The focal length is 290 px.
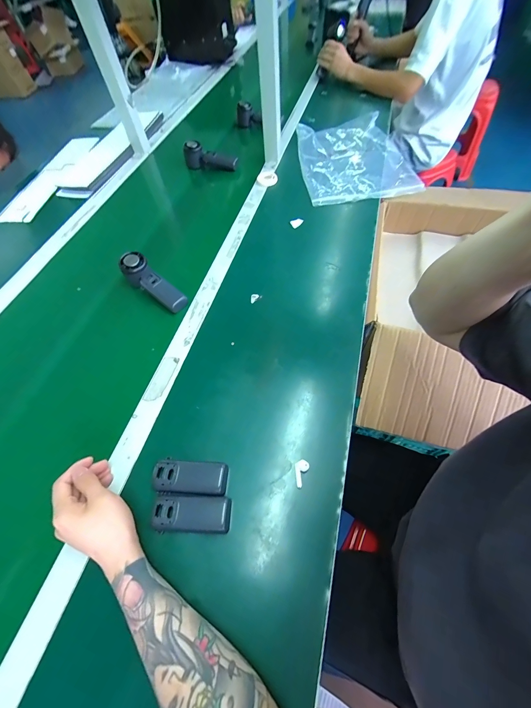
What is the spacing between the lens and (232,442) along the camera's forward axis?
43.0 centimetres

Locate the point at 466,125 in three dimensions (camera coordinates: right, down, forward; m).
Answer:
(1.227, -1.396, 1.756)

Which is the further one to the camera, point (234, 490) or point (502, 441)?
point (234, 490)

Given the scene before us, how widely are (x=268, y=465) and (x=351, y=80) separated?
4.437ft

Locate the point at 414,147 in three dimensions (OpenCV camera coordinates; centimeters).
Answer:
(60.9, -84.8, 117.7)

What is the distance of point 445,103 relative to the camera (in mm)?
1211

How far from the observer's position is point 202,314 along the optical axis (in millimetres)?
563

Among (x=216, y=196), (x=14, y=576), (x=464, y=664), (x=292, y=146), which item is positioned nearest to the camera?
(x=464, y=664)

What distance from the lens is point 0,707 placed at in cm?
30.5

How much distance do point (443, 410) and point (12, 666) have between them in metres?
0.691

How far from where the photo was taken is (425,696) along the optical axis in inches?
9.63

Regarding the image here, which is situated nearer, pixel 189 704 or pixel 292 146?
pixel 189 704

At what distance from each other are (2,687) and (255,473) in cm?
34.8

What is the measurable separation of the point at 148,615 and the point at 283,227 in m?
0.718

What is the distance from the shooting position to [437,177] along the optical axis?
1419 millimetres

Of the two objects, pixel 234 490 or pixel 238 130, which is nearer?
pixel 234 490

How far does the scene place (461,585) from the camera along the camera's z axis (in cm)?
25.9

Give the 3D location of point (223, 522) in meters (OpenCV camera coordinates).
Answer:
(-0.054, 0.216, 0.367)

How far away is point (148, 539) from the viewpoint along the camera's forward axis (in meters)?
0.369

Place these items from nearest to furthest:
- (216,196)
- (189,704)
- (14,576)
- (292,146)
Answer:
(189,704), (14,576), (292,146), (216,196)

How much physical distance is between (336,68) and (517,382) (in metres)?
1.313

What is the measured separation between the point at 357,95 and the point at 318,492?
4.276 ft

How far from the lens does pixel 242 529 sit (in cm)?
38.4
